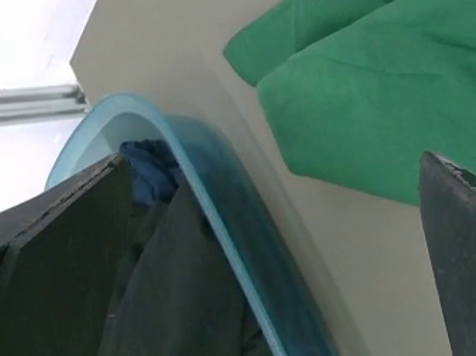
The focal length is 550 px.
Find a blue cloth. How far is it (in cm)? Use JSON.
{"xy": [157, 172], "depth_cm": 46.2}
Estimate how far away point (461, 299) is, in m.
0.11
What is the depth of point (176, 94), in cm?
49.8
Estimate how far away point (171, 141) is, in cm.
38.0
